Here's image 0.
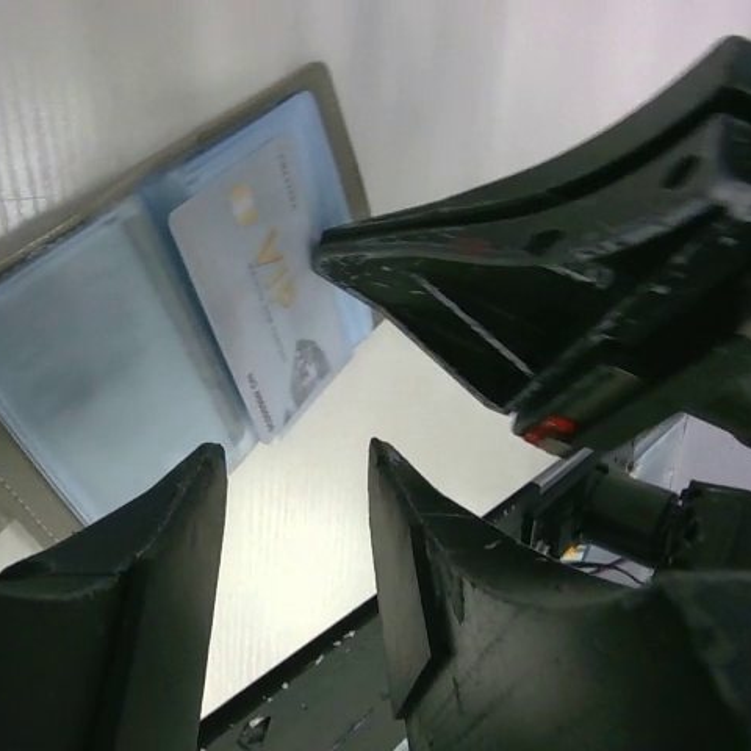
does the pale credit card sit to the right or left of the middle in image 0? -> left
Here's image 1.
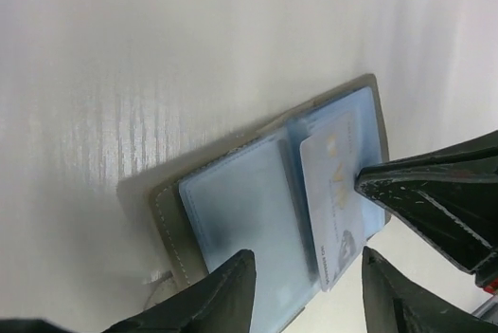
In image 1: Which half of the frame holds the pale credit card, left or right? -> right
